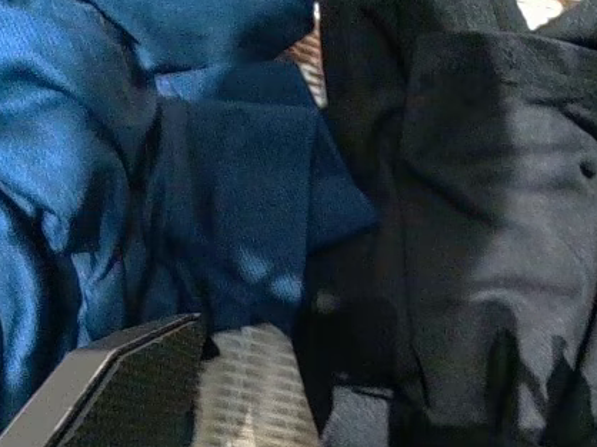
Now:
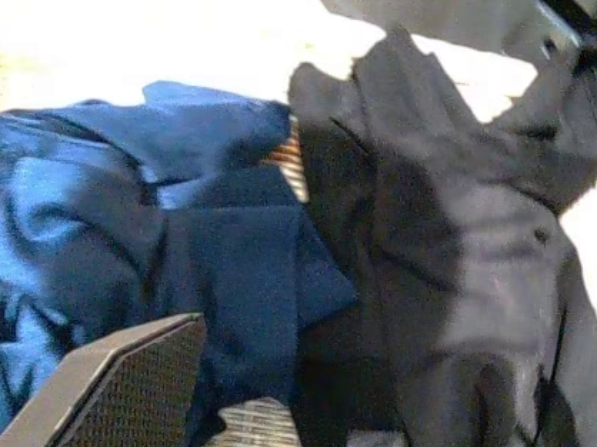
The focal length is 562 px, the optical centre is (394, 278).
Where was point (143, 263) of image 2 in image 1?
[132, 154]
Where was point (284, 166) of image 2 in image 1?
[302, 67]
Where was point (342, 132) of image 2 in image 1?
[371, 26]
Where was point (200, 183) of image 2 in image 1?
[204, 74]
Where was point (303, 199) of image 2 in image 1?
[321, 104]
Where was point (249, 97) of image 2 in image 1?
out of view
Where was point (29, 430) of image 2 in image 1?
on the gripper
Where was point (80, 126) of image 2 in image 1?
out of view
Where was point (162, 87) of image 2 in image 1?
out of view
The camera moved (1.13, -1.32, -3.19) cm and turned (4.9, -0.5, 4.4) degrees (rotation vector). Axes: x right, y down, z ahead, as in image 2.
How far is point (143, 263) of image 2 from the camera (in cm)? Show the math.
In image 1: (132, 154)
Lens distortion: small
Corrected for the turn = (132, 154) rotated by (-4.9, 0.5, -4.4) degrees = (135, 224)
Disparity in y = 224 - 263 = -39 px
Pixels from centre = 224 - 278 = -54 px
Depth = (focal length * move down - pixels from centre * move ahead) / disparity = (562 * (-1.32) - (-54) * (-3.19)) / (-39) = (-741.84 - 172.26) / (-39) = -914.1 / (-39) = 23.4 cm
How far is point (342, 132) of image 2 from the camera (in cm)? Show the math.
In image 1: (371, 26)
Lens distortion: small
Corrected for the turn = (371, 26) rotated by (-4.9, 0.5, -4.4) degrees = (360, 84)
Disparity in y = 84 - 132 = -48 px
Pixels from centre = 84 - 278 = -194 px
Depth = (focal length * move down - pixels from centre * move ahead) / disparity = (562 * (-1.32) - (-194) * (-3.19)) / (-48) = (-741.84 - 618.86) / (-48) = -1360.7 / (-48) = 28.3 cm
